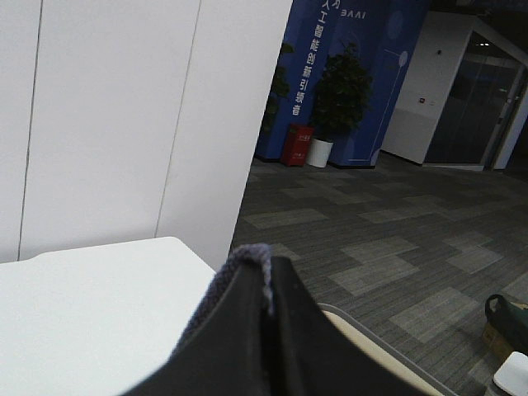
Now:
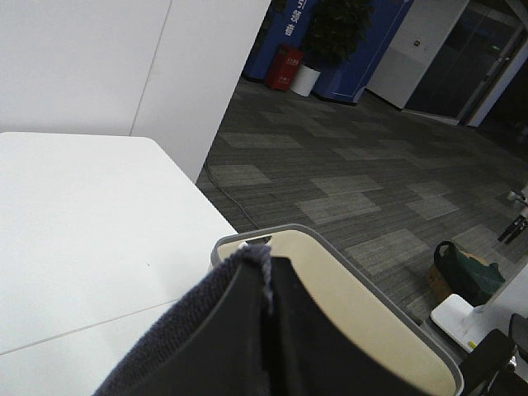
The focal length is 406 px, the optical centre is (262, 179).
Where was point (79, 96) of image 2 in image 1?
[105, 210]
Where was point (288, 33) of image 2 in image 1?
[295, 113]
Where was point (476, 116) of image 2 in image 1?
[500, 159]
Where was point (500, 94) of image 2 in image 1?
[518, 133]
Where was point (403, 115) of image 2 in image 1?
[424, 169]
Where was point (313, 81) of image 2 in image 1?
[328, 152]
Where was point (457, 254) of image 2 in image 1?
[509, 307]
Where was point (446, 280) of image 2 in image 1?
[505, 337]
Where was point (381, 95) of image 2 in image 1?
[398, 153]
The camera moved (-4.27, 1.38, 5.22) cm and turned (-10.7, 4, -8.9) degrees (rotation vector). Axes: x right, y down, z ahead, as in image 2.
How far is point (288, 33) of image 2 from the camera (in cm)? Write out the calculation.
Same point in image 1: (295, 113)
Lens distortion: small
Corrected for the turn = (295, 113) rotated by (10.7, -4, 8.9) degrees = (284, 37)
Parallax in x = 284 - 288 = -4 px, too small to triangulate
Depth by eye ≈ 535.7 cm
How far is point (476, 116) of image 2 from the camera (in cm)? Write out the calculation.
Same point in image 1: (500, 159)
Lens distortion: small
Corrected for the turn = (500, 159) rotated by (10.7, -4, 8.9) degrees = (473, 119)
Parallax in x = 473 - 476 = -3 px, too small to triangulate
Depth by eye ≈ 828.0 cm
